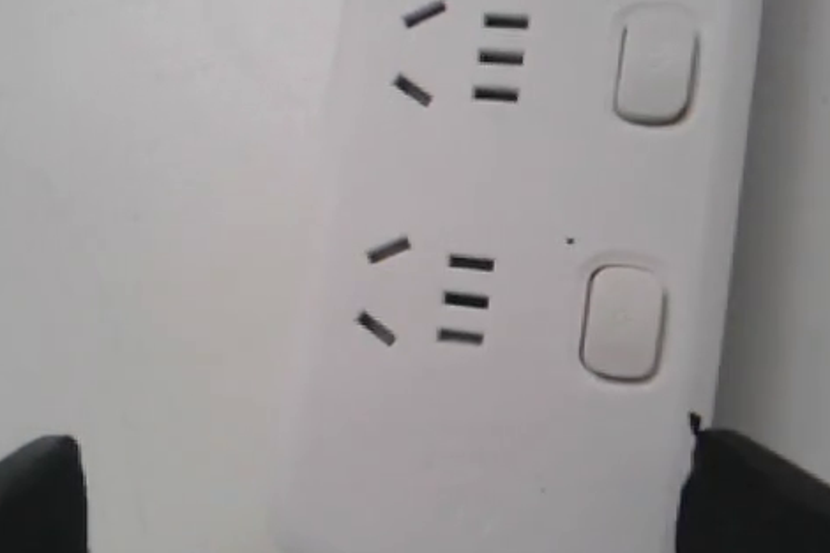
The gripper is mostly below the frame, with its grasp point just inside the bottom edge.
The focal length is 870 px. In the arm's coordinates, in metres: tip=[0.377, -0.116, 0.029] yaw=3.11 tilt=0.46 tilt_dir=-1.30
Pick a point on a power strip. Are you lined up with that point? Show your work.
Power strip: at (543, 89)
Where the gripper would land: (402, 510)
Error right in the image ≈ 0.022 m
Error up in the image ≈ 0.068 m
Image right, in the arm's axes = (cos(yaw), sin(yaw)) = (cos(3.11), sin(3.11)) = (-1.000, 0.032)
Image up, in the arm's axes = (-sin(yaw), cos(yaw)) = (-0.032, -1.000)
Move = error right × image right + error up × image up = 0.022 × (-1.000, 0.032) + 0.068 × (-0.032, -1.000) = (-0.024, -0.067) m
New position = tip + move = (0.377, -0.116) + (-0.024, -0.067) = (0.353, -0.183) m
Distance to move = √((-0.024)² + (-0.067)²) = 0.071 m
Lined up (within 0.02 m)? 0.071 ≥ 0.02, so no
